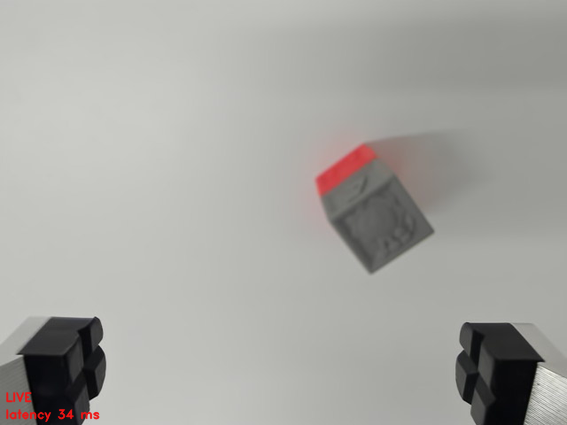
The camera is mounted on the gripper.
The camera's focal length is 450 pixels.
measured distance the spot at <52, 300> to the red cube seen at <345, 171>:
12 in.
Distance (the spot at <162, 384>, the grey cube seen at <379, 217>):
12 in.
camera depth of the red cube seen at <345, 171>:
14 in.
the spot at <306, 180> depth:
16 in.
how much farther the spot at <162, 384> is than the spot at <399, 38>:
4 in.
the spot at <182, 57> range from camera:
15 in.
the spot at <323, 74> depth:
15 in.
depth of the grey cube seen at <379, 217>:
12 in.
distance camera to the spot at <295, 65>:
15 in.
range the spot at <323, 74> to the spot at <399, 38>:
3 in.
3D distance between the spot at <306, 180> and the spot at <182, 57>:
6 in.
